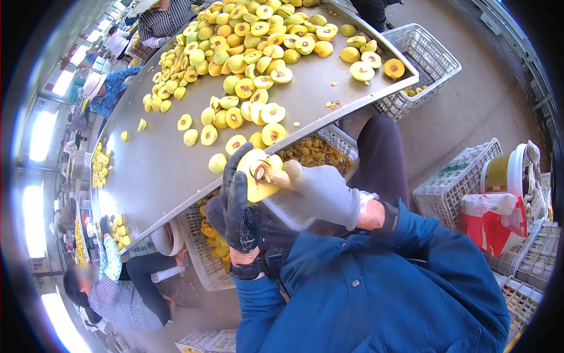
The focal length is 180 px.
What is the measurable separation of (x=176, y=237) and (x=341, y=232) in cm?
80.2

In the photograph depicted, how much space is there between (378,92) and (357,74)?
86mm

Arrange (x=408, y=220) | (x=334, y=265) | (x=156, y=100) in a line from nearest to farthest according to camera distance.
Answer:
(x=408, y=220)
(x=334, y=265)
(x=156, y=100)

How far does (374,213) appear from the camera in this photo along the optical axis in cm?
24.9

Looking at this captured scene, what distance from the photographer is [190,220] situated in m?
0.80

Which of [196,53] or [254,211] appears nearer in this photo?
[254,211]

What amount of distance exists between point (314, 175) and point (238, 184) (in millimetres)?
103

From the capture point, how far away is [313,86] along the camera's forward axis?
484 millimetres

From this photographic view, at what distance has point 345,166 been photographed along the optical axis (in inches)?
29.54

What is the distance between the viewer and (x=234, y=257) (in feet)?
0.91

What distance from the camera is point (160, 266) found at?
0.78m

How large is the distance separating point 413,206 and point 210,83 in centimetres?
106.9

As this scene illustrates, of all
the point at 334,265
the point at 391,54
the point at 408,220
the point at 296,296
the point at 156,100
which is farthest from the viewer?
the point at 156,100

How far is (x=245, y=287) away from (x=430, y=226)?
35.0cm

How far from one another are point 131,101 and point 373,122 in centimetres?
136.1

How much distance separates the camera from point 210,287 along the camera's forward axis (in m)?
0.69

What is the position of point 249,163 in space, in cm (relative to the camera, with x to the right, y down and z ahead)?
(-5.9, -2.7, 25.7)

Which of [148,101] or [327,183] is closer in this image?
[327,183]

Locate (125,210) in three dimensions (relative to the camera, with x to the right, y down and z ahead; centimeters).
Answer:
(-94.2, 15.9, 70.1)

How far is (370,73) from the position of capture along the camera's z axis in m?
0.41

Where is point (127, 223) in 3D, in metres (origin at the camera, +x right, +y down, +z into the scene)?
(-0.936, 0.238, 0.699)

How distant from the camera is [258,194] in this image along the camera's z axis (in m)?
0.26

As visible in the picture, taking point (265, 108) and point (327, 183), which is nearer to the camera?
point (327, 183)
